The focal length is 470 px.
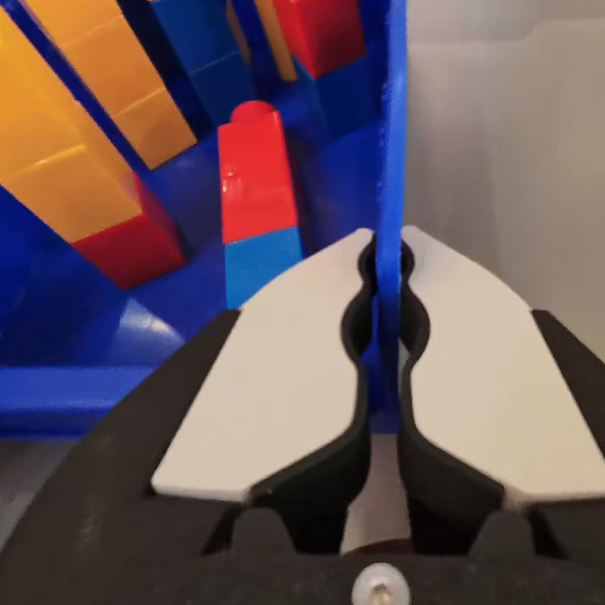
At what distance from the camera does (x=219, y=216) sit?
253mm

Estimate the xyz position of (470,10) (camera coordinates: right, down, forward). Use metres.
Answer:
(0.116, -0.203, 0.295)

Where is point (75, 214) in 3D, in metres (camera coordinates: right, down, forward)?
(-0.084, -0.037, 0.201)

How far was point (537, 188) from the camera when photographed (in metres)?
0.210

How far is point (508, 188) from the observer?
21.5cm

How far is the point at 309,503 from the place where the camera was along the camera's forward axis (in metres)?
0.073

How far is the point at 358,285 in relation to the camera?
101 millimetres

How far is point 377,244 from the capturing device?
0.377 feet

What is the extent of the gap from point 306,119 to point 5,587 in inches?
9.90

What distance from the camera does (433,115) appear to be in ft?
0.834

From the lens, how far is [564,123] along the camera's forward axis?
0.738 feet

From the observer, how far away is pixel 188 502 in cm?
6.8

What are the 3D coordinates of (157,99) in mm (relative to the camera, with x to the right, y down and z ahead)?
(-71, -108, 257)
